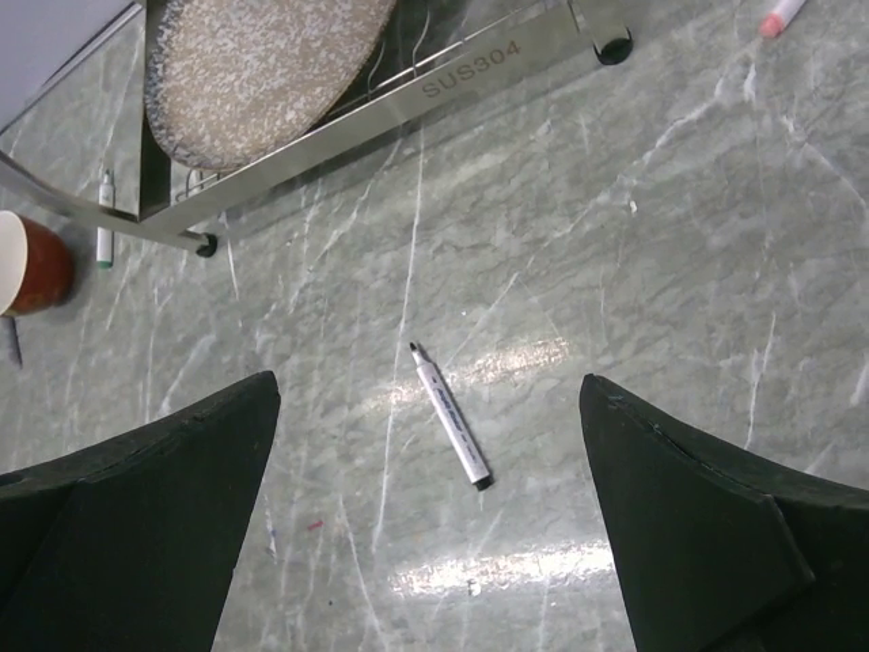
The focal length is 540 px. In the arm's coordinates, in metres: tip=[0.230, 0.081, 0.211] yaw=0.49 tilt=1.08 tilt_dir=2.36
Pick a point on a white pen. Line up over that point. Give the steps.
White pen: at (432, 381)
Spot straight below the gripper: (599, 389)
Offset right in the picture ≈ -0.113 m
Offset up in the picture ≈ 0.007 m
Picture right, in the arm's axes = (cos(yaw), sin(yaw)) = (cos(0.49), sin(0.49)) = (0.882, 0.471)
Picture up, in the arm's axes = (-sin(yaw), cos(yaw)) = (-0.471, 0.882)
Move = offset right × picture right + offset up × picture up = -0.113 × (0.882, 0.471) + 0.007 × (-0.471, 0.882) = (-0.103, -0.047) m
Goal = tip + move = (0.230, 0.081) + (-0.103, -0.047) = (0.127, 0.034) m
Length of the move = √((-0.103)² + (-0.047)²) = 0.113 m
Lined up before the move (within 0.02 m)? 0.113 ≥ 0.02, so no
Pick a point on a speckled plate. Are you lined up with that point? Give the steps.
Speckled plate: at (242, 74)
Spot straight below the gripper: (599, 389)
Offset right in the picture ≈ -0.267 m
Offset up in the picture ≈ 0.258 m
Picture right, in the arm's axes = (cos(yaw), sin(yaw)) = (cos(0.49), sin(0.49)) = (0.882, 0.471)
Picture up, in the arm's axes = (-sin(yaw), cos(yaw)) = (-0.471, 0.882)
Move = offset right × picture right + offset up × picture up = -0.267 × (0.882, 0.471) + 0.258 × (-0.471, 0.882) = (-0.357, 0.102) m
Goal = tip + move = (0.230, 0.081) + (-0.357, 0.102) = (-0.127, 0.183) m
Length of the move = √((-0.357)² + 0.102²) = 0.371 m
Lined up (within 0.02 m)? 0.371 ≥ 0.02, so no
